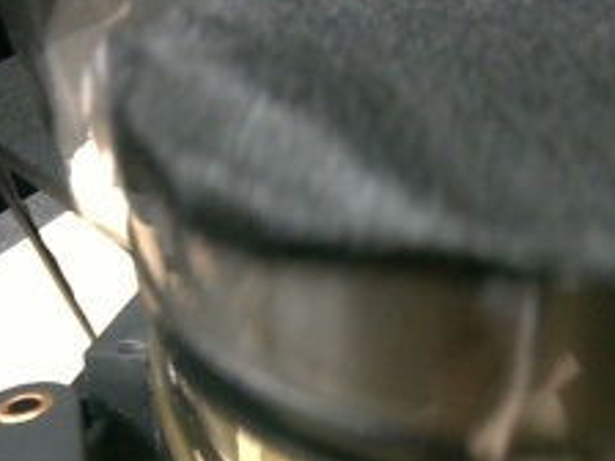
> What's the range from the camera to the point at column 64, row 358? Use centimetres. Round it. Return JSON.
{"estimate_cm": 43}
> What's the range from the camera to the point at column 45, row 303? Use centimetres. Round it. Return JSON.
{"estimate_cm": 47}
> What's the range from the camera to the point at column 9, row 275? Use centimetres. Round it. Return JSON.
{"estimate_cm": 49}
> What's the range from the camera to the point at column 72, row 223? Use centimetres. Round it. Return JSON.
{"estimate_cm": 53}
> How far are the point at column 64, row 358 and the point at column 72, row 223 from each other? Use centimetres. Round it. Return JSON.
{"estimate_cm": 15}
